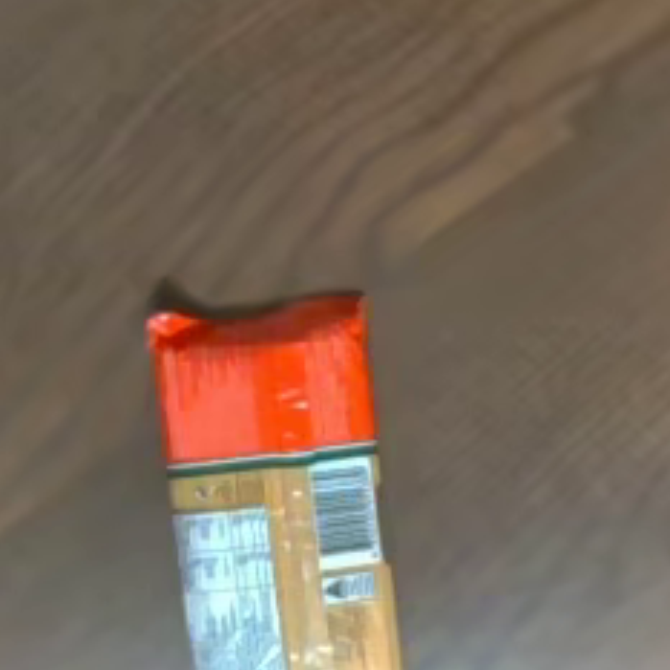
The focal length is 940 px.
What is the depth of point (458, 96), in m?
0.404
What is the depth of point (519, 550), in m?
0.412
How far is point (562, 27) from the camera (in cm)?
40.2
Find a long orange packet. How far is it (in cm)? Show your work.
Pixel: (286, 639)
Edges: (190, 648), (396, 626)
Span in the image = sqrt((396 - 190)^2 + (648 - 626)^2) = 207 px
Real span: about 8.7 cm
Distance from the camera = focal length * real span / span in the image = 940 * 8.7 / 207 = 39.5 cm
